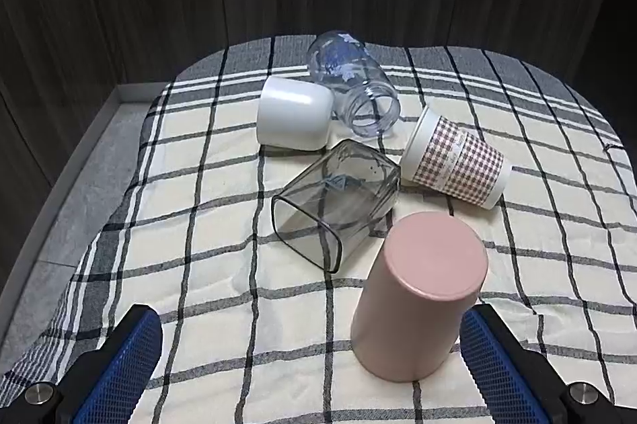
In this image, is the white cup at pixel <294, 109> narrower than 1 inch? no
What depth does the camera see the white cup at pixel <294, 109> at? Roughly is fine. 15 inches
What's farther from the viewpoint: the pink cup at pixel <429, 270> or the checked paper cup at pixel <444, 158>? the checked paper cup
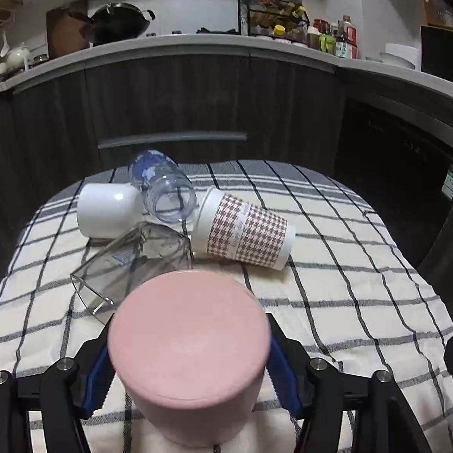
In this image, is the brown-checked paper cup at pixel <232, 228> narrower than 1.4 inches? no
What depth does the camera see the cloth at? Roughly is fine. 8 inches
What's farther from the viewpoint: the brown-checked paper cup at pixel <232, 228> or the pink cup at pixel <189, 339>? the brown-checked paper cup
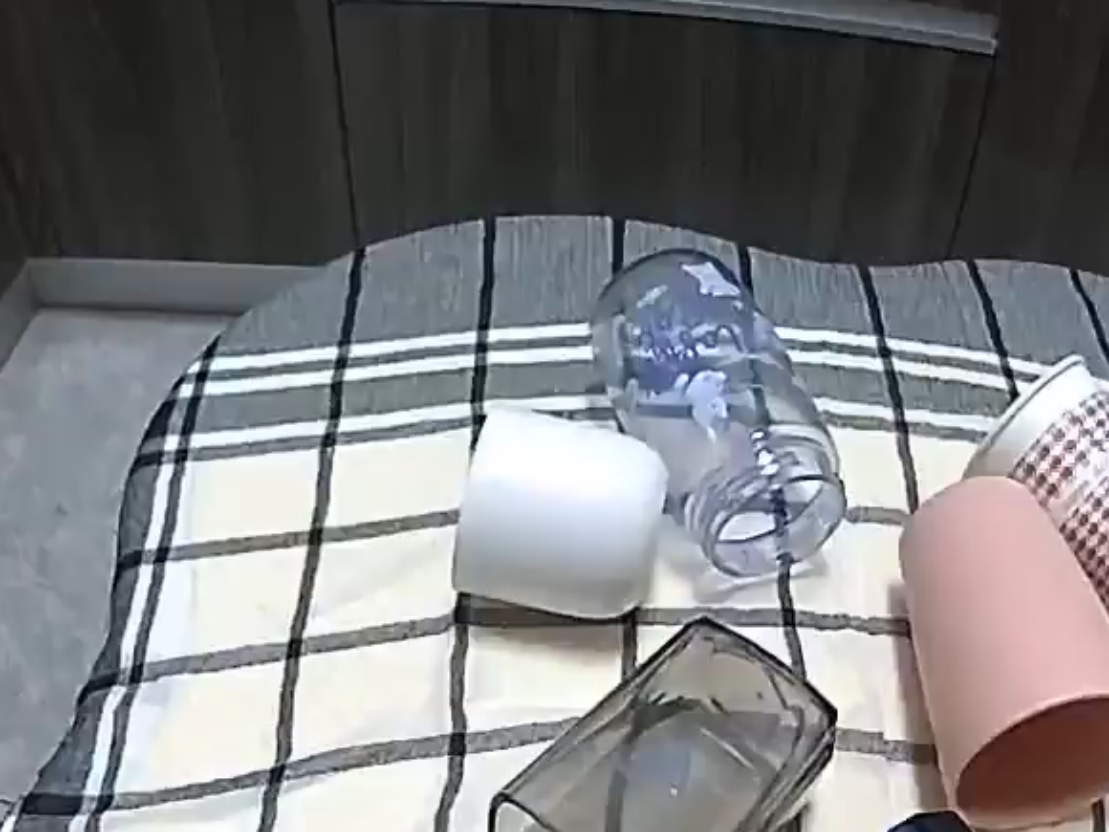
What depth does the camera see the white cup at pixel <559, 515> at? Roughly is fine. 15 inches
